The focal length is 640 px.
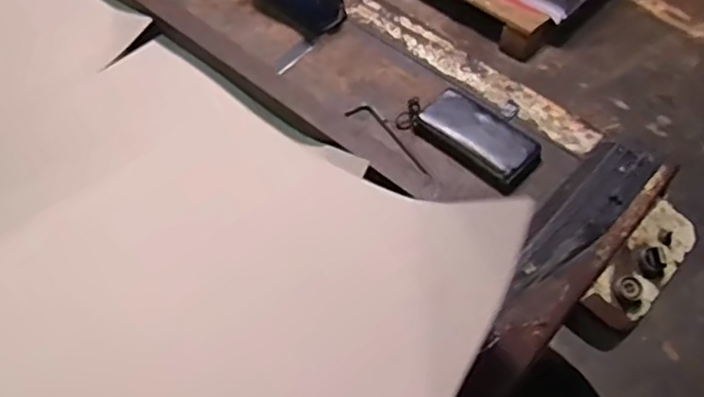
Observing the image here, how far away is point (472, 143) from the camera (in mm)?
795

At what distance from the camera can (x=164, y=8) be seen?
93.5 centimetres

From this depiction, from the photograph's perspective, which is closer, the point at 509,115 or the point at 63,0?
the point at 509,115

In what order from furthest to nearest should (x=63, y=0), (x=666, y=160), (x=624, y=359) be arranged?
(x=666, y=160) → (x=624, y=359) → (x=63, y=0)

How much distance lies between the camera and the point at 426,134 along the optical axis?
32.28 inches

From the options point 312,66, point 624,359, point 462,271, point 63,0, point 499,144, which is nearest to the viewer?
point 462,271

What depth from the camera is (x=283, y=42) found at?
953mm

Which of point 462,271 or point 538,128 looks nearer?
point 462,271

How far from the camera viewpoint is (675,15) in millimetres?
2271

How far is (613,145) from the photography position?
2.582 ft

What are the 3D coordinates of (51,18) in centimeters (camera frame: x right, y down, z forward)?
(-45.7, -27.6, 100.4)

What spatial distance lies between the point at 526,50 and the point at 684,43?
0.616 metres

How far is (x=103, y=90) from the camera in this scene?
900 millimetres

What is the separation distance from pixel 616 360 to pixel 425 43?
38.50 inches

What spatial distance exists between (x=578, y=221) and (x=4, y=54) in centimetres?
84.2

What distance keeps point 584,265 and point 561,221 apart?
6.0cm

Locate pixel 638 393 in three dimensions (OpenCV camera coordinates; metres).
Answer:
(0.671, 0.455, 1.455)

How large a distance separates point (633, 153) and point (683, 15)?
6.015 ft

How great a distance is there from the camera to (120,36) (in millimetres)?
956

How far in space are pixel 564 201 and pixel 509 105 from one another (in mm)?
179

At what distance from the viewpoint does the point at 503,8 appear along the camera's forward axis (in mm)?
2113

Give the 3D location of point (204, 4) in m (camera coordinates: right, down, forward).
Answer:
(-0.226, -0.299, 0.993)

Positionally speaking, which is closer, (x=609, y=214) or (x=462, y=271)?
(x=462, y=271)
